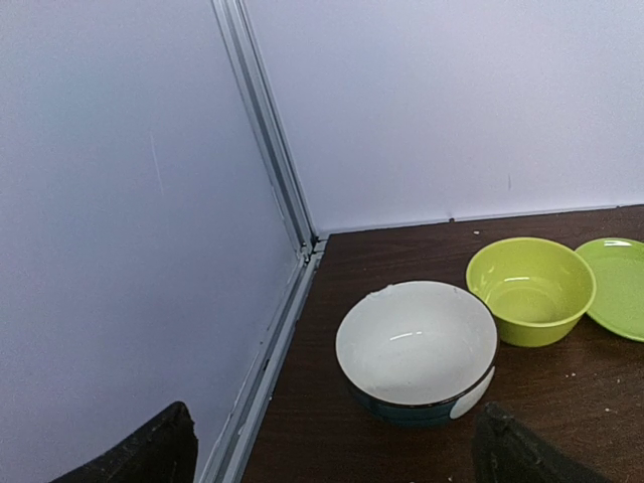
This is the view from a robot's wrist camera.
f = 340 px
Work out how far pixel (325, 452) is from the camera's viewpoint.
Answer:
Maybe 221 millimetres.
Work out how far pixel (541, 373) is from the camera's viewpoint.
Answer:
Maybe 223 millimetres.
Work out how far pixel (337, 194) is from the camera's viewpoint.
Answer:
Maybe 491 millimetres.
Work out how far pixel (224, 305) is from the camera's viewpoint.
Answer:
Maybe 332 millimetres.
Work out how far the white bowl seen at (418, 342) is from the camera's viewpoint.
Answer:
Maybe 259 millimetres.
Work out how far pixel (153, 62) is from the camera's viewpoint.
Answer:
Maybe 243 millimetres.
